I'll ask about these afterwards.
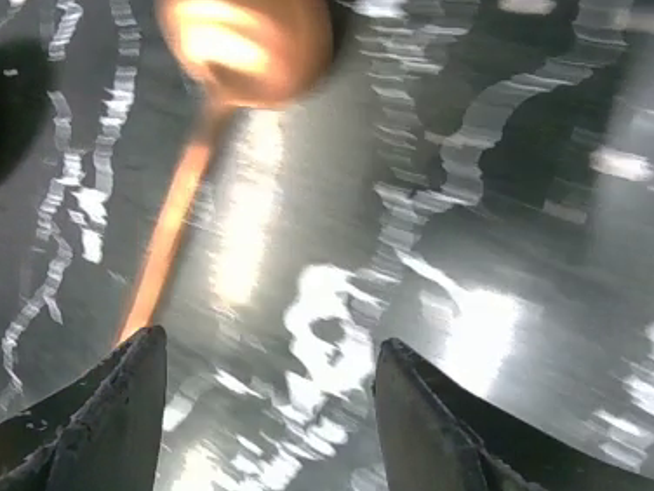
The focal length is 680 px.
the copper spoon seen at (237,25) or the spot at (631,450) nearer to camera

The copper spoon seen at (237,25).

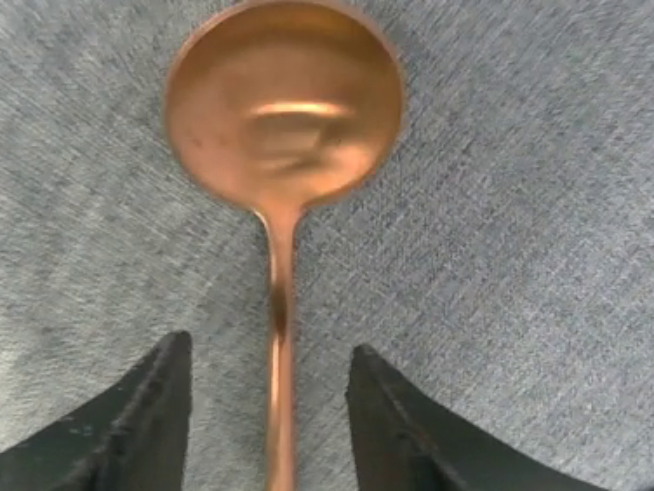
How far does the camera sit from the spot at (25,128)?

Approx. 13.5 centimetres.

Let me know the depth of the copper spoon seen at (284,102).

Approx. 13.9 centimetres.

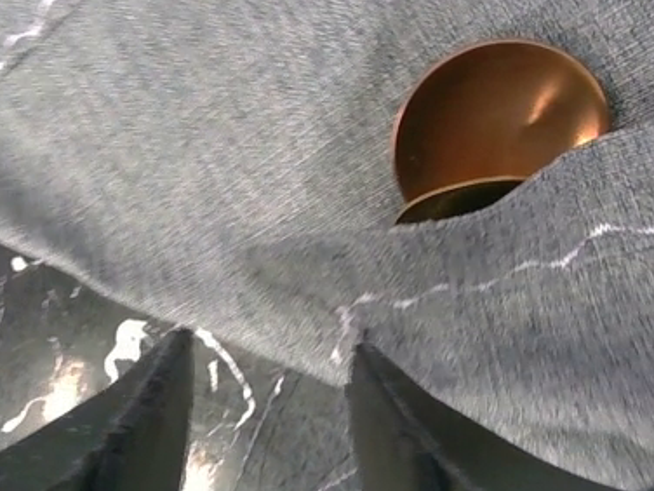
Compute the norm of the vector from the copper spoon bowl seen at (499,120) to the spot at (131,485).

Approx. 12.1 centimetres.

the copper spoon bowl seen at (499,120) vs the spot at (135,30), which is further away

The spot at (135,30).

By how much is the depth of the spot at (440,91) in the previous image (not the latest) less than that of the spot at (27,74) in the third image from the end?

6.0 centimetres.

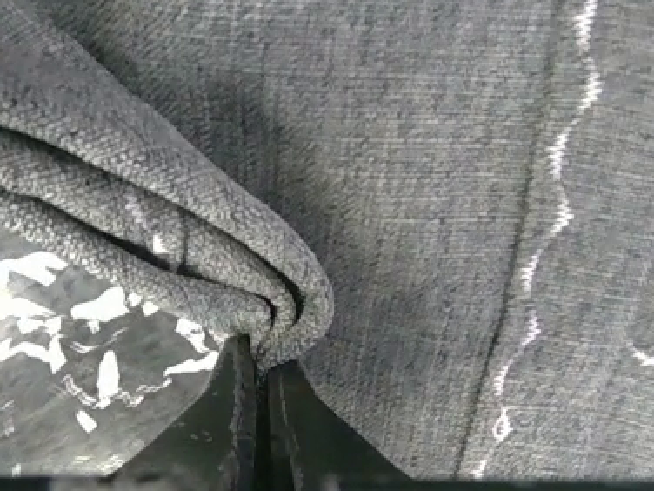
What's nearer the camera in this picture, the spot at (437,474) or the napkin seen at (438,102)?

The napkin seen at (438,102).

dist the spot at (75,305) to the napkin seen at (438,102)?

Approx. 9.9 centimetres.

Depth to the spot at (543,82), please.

Approx. 13.0 centimetres.

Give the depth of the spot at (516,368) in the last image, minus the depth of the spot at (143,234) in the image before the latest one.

-8.1 centimetres.

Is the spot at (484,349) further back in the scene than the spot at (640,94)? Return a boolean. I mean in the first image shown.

True

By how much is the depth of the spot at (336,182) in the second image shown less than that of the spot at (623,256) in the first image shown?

4.2 centimetres.

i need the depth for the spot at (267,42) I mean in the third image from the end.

Approx. 13.5 centimetres.

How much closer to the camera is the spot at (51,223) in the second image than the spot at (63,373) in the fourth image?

3.1 centimetres.

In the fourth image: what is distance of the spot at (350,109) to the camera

Approx. 13.1 centimetres.

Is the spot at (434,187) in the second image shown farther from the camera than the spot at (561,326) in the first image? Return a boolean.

False

